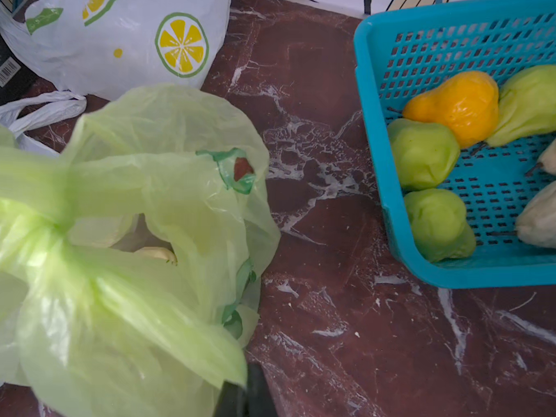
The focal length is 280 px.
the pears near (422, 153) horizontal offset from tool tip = Right: 7.1 in.
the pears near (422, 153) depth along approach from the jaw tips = 8.6 in.
